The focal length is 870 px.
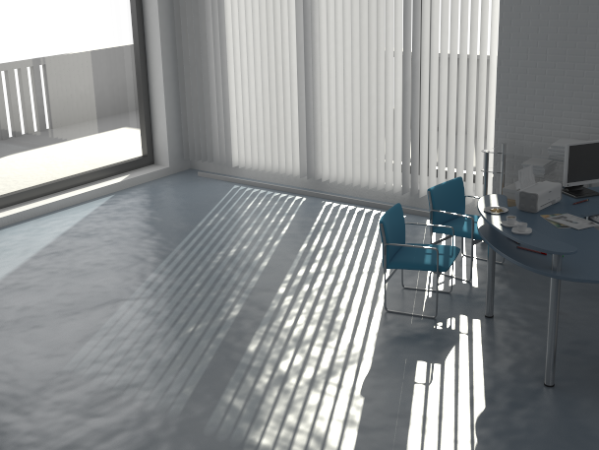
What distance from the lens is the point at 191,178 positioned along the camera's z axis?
10536 mm

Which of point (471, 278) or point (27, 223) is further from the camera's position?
point (27, 223)

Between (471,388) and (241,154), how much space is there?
5428 mm

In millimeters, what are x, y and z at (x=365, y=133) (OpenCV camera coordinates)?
(686, -960, 9198)

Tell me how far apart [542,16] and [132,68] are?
4.94 m

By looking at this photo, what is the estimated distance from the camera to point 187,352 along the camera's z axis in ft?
19.8

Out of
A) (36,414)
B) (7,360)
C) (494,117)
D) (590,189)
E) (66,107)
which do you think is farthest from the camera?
(66,107)

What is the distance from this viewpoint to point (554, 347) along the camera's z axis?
5.40 meters

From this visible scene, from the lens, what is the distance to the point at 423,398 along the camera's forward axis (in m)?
5.37

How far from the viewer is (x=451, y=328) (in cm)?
632

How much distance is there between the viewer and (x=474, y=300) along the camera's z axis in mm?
6787

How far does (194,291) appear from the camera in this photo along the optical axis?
7072 millimetres

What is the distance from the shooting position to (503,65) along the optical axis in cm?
797

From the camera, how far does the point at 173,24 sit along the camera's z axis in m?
10.4

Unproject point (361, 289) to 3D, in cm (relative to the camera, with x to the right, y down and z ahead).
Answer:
(49, 51, 706)

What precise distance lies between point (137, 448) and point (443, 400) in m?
1.85

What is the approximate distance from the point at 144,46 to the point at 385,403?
6.45 metres

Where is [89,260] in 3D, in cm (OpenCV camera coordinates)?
(-191, 32, 784)

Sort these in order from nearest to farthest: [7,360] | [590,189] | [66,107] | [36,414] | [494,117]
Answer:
1. [36,414]
2. [7,360]
3. [590,189]
4. [494,117]
5. [66,107]

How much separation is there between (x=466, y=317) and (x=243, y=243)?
2.48 m

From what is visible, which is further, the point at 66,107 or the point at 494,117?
the point at 66,107

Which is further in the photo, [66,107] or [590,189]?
[66,107]

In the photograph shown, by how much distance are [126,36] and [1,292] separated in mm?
4202
